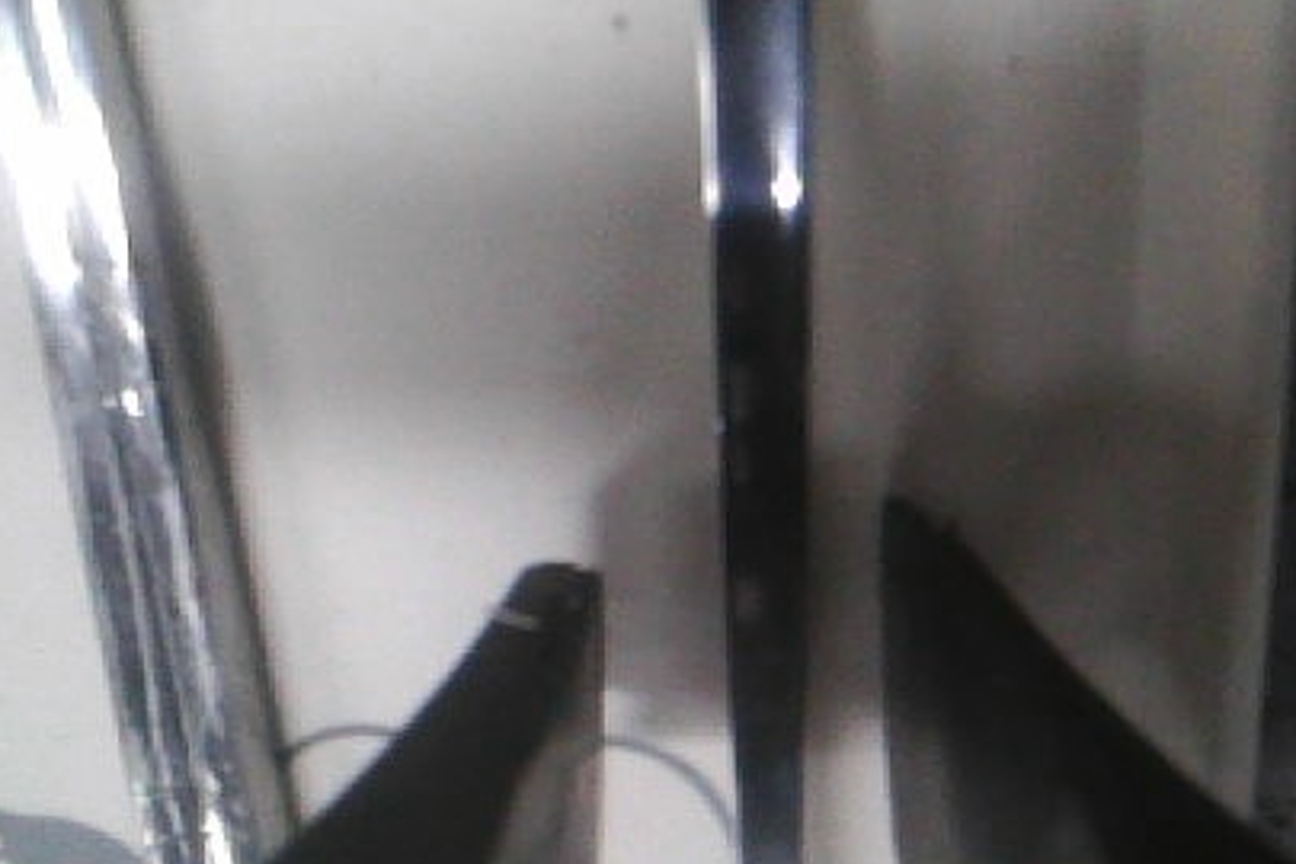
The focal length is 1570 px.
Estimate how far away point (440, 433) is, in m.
0.129
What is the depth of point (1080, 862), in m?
0.075
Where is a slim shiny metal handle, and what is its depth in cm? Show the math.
Pixel: (49, 43)
Opposite edges: (23, 226), (152, 199)
Apparent size = √((152 - 23)² + (226 - 199)²) = 132 px
True size ≈ 1.1 cm
Distance = focal length × true size / apparent size = 1570 × 1.1 / 132 = 13.1 cm
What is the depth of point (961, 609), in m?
0.101
